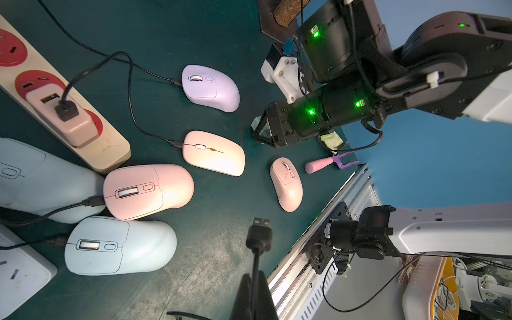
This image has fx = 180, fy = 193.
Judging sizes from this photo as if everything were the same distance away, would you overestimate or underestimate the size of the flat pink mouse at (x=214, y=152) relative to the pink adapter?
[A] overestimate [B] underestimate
B
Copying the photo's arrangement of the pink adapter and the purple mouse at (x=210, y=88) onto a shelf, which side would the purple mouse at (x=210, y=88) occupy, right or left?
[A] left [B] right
B
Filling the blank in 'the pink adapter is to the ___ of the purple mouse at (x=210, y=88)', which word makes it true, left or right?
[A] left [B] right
A
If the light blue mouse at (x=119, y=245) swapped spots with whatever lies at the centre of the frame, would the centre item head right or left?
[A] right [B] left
B
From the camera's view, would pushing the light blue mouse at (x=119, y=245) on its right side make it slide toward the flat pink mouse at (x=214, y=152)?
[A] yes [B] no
B
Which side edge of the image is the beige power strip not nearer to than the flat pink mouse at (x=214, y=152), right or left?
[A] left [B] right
B
